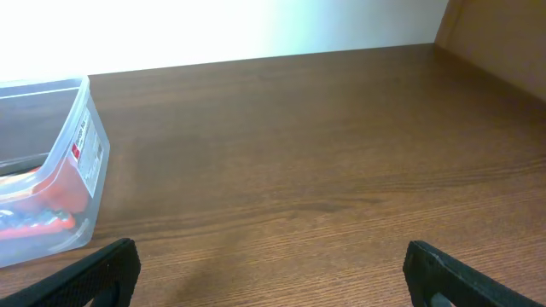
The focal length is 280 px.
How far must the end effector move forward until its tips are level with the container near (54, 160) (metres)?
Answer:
0.119 metres or so.
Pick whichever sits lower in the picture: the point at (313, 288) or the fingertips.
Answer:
In the picture, the point at (313, 288) appears lower than the fingertips.
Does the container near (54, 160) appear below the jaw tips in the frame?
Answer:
No.
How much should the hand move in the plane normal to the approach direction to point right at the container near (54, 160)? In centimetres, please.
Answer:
The gripper should go 17.0 centimetres left and 2.4 centimetres down.
